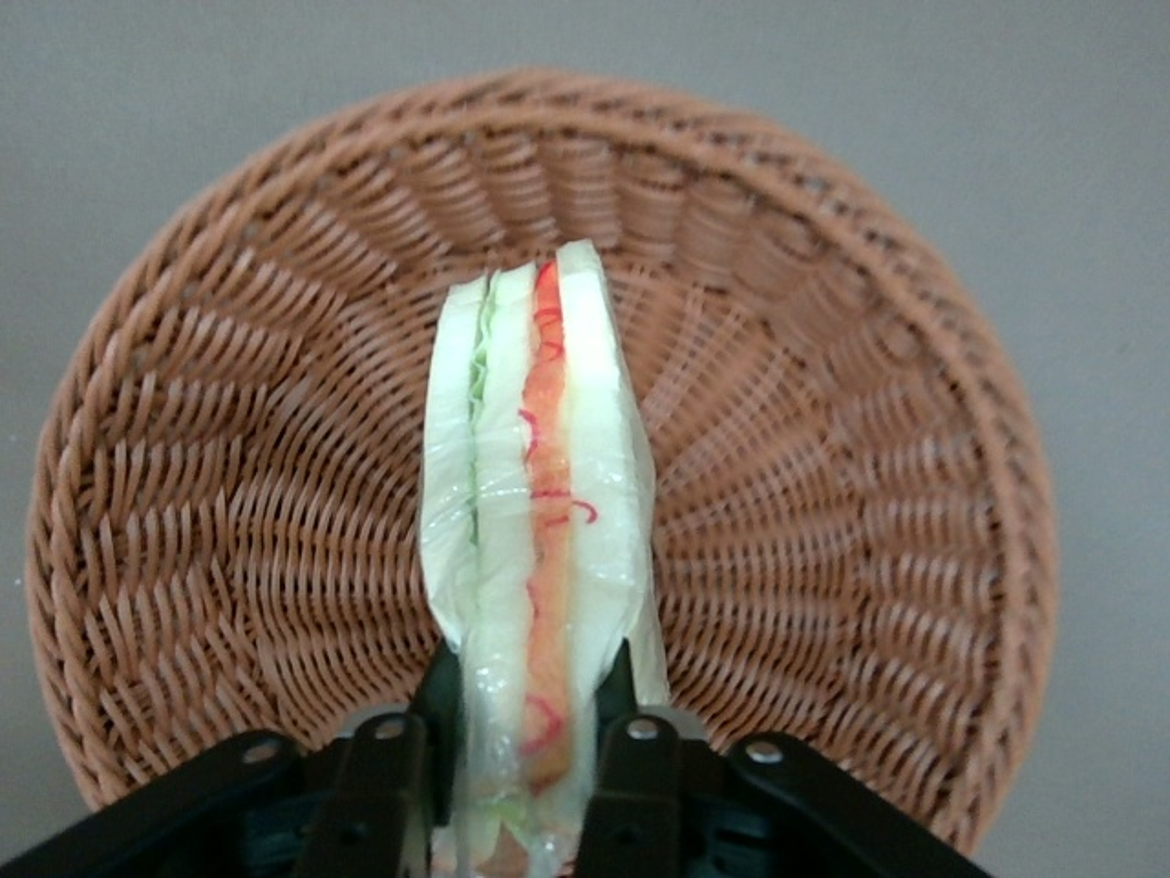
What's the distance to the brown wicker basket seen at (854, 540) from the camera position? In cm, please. 23.7cm.
